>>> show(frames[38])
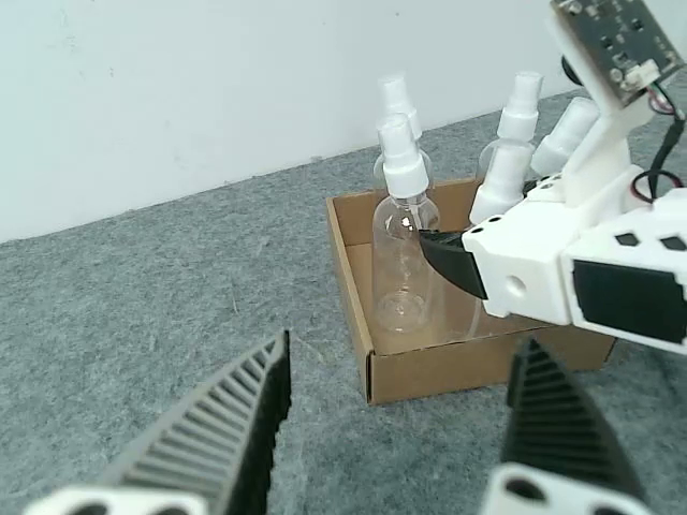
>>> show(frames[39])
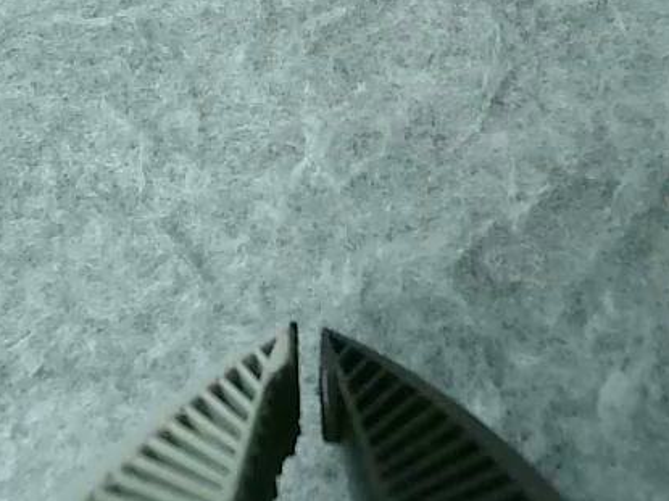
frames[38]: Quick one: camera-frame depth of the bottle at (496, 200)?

255 mm

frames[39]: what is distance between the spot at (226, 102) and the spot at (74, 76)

45 mm

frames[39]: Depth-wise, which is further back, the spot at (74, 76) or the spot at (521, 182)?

The spot at (74, 76)

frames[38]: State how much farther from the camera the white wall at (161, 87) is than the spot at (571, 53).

275 mm

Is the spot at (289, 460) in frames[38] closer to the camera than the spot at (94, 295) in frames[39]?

No

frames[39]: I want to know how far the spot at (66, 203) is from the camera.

191 mm

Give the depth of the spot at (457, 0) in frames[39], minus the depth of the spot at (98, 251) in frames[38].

-236 mm

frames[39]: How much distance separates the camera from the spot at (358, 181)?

178 mm

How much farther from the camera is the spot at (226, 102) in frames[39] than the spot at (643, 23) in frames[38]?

40 mm

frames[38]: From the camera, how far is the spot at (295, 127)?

500 mm

